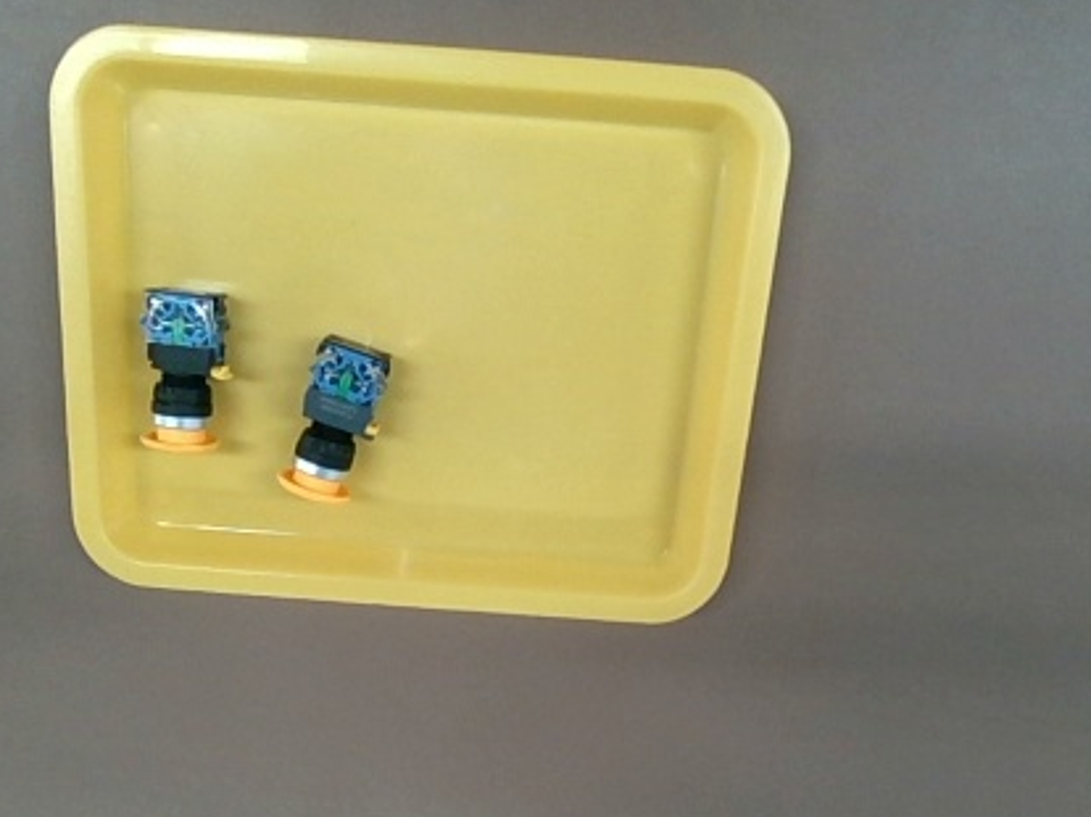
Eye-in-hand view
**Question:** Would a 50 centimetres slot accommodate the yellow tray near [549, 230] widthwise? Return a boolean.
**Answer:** true

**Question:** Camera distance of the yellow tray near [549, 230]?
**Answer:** 49.4 centimetres from the camera.

